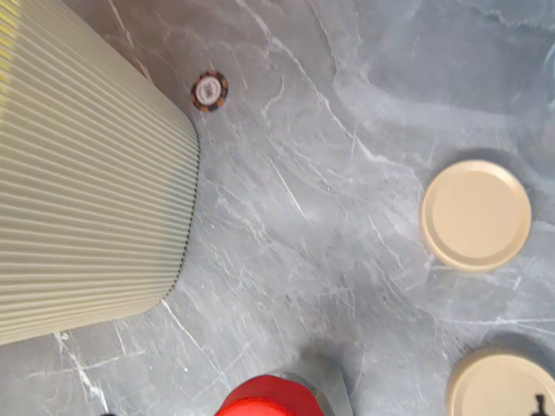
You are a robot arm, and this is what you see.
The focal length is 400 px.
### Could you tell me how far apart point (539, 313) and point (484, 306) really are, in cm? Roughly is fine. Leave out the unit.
4

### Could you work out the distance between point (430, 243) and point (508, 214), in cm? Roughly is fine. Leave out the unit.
6

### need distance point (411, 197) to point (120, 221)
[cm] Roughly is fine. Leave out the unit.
23

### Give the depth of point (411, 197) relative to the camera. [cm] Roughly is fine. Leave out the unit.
33

